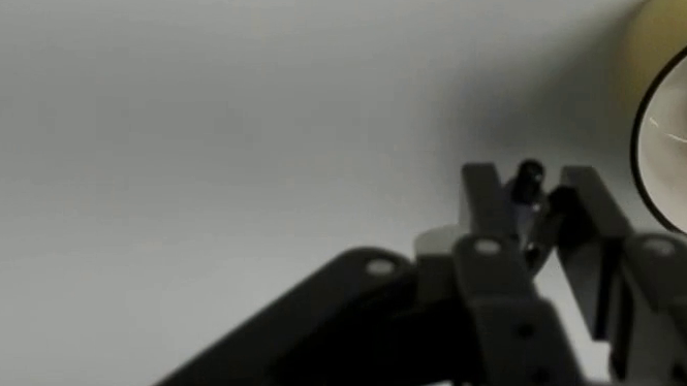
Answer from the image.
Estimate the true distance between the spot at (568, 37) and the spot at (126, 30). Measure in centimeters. Just about 20.7cm.
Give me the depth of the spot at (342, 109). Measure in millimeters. The depth is 364mm.
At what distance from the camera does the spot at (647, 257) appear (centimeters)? The spot at (647, 257) sits about 12.3cm away.
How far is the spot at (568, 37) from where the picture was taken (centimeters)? Looks like 32.6cm.
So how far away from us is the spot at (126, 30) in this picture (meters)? Roughly 0.364m from the viewpoint.
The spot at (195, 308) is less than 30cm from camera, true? Nope.
